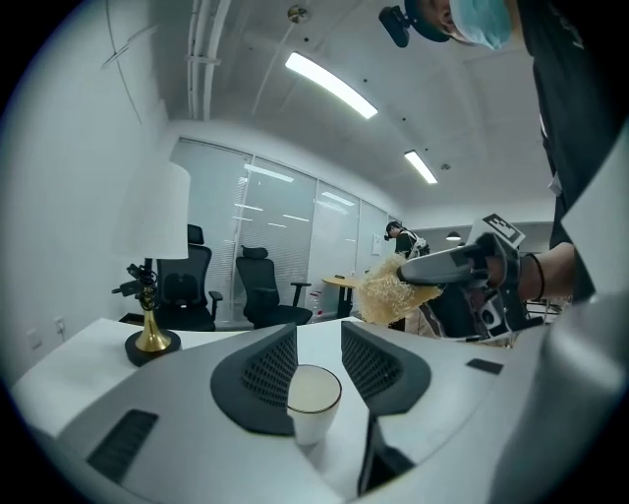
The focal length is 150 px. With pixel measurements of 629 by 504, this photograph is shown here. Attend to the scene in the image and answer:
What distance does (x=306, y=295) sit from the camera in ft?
7.45

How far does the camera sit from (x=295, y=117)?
217.2 centimetres

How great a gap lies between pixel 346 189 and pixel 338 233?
0.94 meters

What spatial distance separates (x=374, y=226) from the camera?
10.788 ft

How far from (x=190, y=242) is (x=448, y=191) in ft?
18.00

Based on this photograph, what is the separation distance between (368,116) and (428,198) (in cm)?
338.8

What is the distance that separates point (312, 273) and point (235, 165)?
1939 millimetres

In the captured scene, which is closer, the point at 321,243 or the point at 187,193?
the point at 187,193

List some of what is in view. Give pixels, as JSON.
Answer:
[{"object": "cup", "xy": [312, 399]}]

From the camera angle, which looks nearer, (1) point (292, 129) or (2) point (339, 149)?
(1) point (292, 129)

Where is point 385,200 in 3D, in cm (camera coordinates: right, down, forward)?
(183.3, -132.8, 360.1)

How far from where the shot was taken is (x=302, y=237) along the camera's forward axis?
2.26 m

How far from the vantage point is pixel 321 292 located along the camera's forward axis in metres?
2.42

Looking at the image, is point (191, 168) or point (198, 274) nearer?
point (198, 274)

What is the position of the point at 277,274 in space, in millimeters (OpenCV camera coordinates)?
(-544, 333, 2039)

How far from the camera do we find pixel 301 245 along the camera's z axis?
2248mm

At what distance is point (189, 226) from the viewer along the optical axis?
3.706 feet

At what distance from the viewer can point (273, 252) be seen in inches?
79.38
